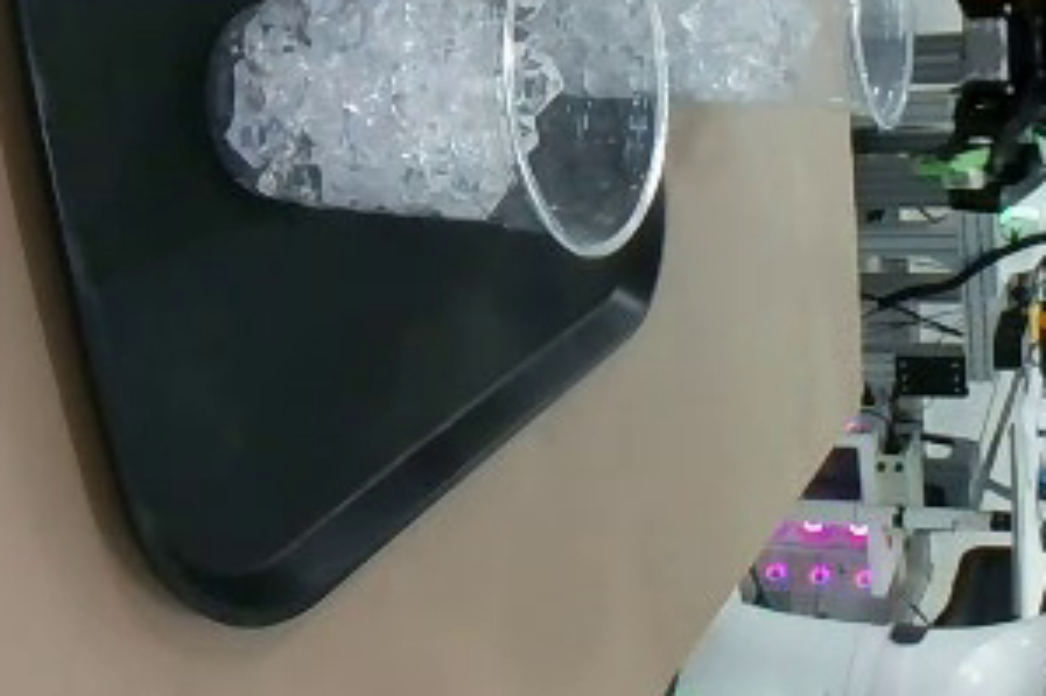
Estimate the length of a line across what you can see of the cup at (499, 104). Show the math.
Real span ≈ 12.2 cm
Edges: (255, 189), (661, 48)
Span in the image = √((661 - 255)² + (189 - 48)²) = 430 px
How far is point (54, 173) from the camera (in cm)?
27.0
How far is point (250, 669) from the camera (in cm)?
35.8
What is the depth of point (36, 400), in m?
0.284
